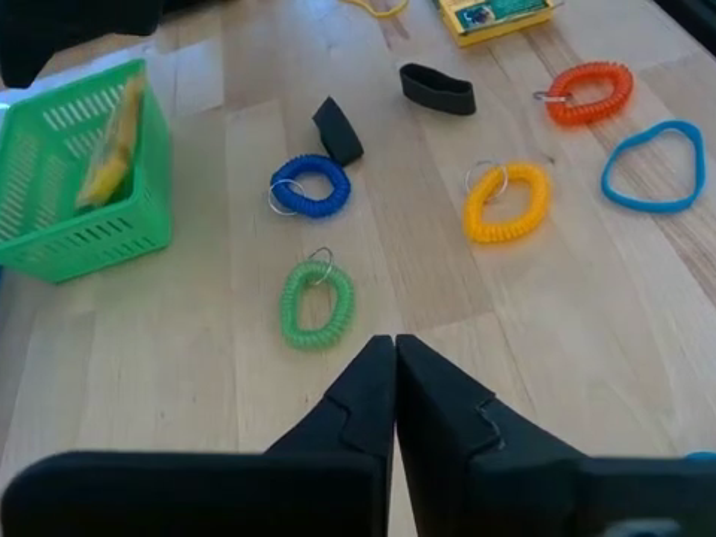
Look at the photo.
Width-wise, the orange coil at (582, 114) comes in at 0.054 meters.
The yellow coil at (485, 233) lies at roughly 0.264 meters from the camera.
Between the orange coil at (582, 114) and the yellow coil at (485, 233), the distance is 0.106 meters.
